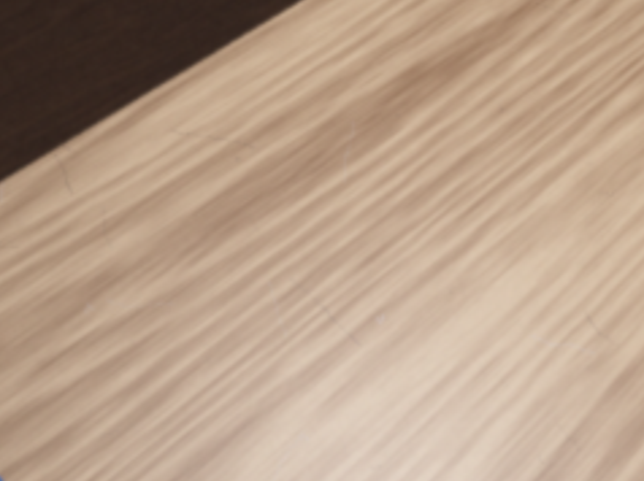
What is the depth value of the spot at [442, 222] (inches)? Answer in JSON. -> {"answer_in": 14.4}
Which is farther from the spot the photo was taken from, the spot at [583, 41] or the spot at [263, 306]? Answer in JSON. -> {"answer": "spot at [583, 41]"}
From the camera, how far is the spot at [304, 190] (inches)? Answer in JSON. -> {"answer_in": 14.5}
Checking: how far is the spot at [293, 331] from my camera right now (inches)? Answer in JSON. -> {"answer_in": 13.3}
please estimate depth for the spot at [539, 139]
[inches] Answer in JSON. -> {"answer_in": 15.3}
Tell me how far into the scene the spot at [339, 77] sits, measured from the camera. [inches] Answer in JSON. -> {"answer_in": 15.6}
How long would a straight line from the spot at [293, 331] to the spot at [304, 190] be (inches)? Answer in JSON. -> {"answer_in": 2.1}
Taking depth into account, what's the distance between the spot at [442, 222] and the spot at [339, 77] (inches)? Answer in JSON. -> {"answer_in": 2.8}
